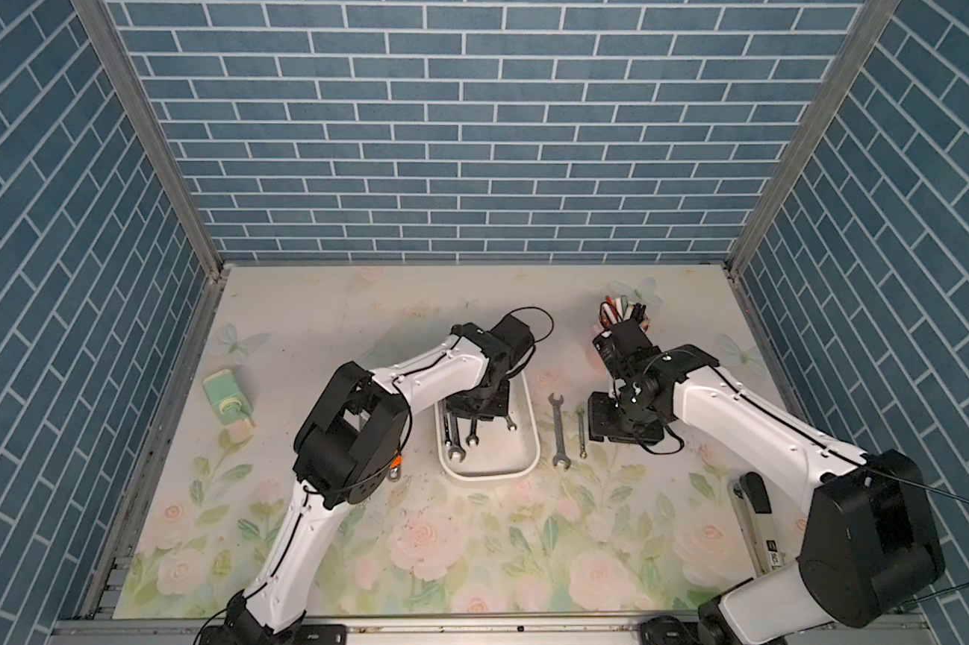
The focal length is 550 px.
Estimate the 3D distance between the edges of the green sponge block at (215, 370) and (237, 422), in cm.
9.8
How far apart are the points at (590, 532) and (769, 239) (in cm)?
74.4
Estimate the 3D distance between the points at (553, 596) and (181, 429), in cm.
68.6
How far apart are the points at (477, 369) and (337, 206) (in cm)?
59.7
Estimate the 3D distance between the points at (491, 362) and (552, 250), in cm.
58.3
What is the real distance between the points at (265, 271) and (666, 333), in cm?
87.3
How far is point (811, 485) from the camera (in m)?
0.467
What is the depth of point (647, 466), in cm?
93.8
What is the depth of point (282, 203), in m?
1.144
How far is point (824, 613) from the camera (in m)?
0.475
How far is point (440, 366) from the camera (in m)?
0.659
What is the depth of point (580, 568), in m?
0.827
